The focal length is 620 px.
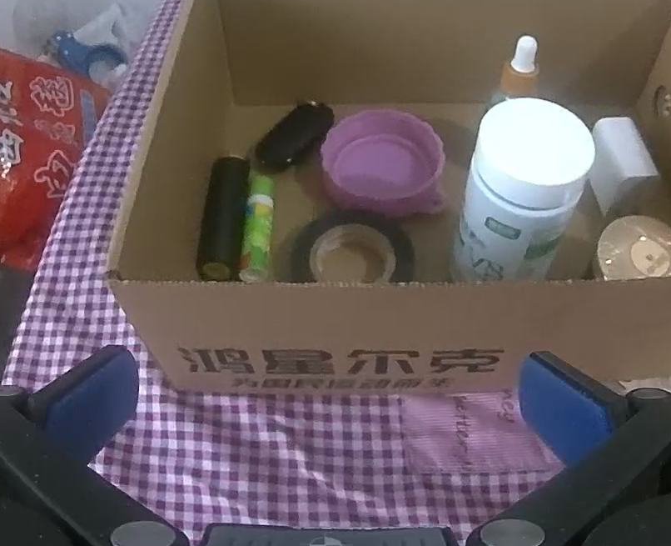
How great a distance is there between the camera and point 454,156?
0.36 m

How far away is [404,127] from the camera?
341mm

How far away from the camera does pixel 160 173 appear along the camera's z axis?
249mm

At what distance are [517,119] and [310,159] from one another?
0.479 feet

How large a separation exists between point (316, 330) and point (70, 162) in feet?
1.98

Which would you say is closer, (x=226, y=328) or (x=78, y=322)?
(x=226, y=328)

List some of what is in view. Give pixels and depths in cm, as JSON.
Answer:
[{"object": "white-capped plastic jar", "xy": [520, 185], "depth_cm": 22.7}, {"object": "purple-checked desk", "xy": [85, 193], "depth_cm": 35.9}]

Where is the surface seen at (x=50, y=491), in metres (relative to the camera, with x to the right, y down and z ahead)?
(-0.035, 0.028, 0.069)

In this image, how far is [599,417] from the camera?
0.10 meters

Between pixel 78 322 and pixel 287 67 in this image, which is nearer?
pixel 78 322

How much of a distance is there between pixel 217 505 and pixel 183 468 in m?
0.02

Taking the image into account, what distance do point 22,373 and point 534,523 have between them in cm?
29.5

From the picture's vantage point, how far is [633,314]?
0.22 m

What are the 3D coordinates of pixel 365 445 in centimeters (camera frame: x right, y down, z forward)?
(1.4, 7.7, 27.1)

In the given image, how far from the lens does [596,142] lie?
1.055ft

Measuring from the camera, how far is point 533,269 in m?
0.27

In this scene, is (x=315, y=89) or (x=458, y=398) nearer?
(x=458, y=398)

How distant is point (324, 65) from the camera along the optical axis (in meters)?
0.36
